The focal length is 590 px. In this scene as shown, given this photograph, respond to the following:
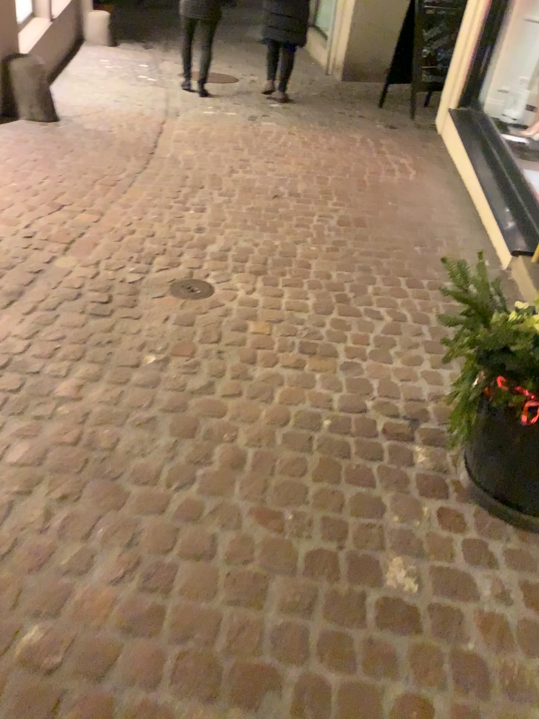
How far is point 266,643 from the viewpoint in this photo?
4.20 ft

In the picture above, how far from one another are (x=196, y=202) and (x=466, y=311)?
2391 millimetres

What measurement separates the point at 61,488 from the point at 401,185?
137 inches

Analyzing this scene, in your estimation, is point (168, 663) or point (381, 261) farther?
point (381, 261)

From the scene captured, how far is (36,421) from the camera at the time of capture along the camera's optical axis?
1.81 m

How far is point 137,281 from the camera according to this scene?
268 cm

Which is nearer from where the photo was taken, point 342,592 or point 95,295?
point 342,592

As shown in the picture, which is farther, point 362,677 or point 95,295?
point 95,295

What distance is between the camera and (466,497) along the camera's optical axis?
1724 millimetres

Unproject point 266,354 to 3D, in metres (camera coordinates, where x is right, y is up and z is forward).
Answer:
(-0.01, -0.01, 2.26)

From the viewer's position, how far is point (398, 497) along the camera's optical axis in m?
1.70

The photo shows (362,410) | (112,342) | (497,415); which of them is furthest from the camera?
(112,342)

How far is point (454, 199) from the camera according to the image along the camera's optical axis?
13.6ft

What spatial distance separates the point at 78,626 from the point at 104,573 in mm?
138

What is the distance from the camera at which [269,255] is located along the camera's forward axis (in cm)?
305

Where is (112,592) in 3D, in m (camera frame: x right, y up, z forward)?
(-0.35, -0.54, 1.34)

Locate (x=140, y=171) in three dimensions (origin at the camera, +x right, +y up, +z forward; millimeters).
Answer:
(-869, 1224, 4027)

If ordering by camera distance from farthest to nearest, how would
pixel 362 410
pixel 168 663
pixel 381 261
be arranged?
1. pixel 381 261
2. pixel 362 410
3. pixel 168 663

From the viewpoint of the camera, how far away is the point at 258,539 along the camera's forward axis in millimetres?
1514

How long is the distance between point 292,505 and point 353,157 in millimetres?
3843

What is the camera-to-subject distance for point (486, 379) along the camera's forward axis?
1.56 m

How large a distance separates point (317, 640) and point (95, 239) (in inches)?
90.8

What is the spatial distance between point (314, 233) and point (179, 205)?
0.84 meters
